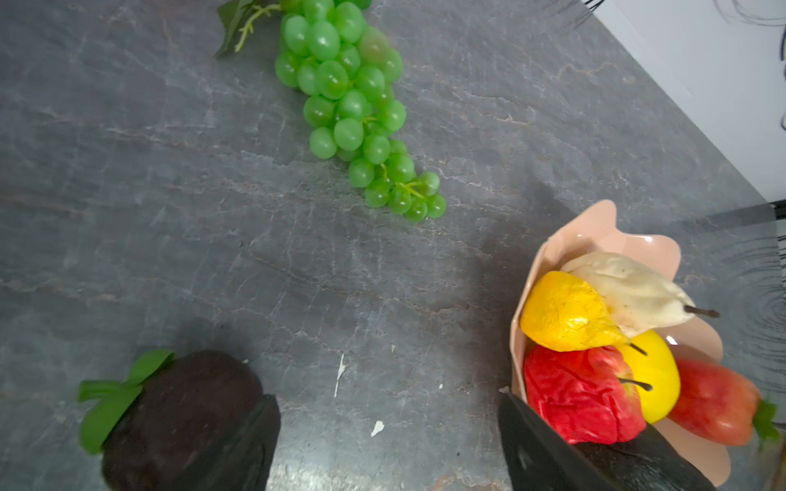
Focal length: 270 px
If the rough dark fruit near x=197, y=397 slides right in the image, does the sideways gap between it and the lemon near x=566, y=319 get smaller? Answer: yes
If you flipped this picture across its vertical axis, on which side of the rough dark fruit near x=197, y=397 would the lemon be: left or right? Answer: left
